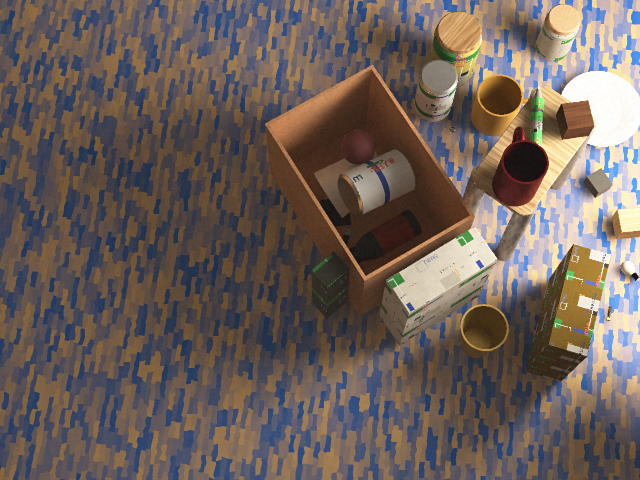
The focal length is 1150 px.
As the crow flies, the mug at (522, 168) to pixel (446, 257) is 18cm.
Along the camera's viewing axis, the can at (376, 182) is 184cm out.
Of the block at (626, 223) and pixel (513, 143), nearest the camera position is pixel (513, 143).
